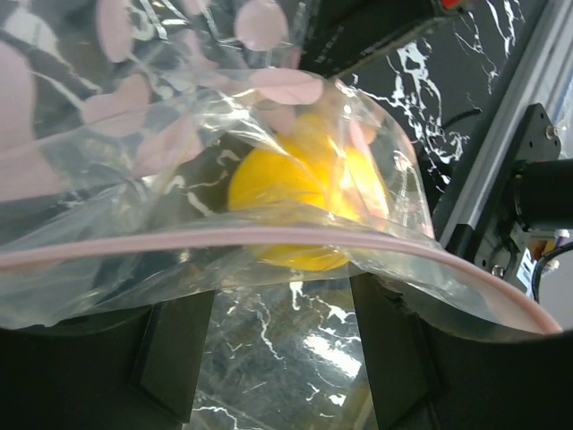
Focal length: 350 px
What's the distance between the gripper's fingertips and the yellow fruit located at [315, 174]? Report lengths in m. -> The gap is 0.04 meters.
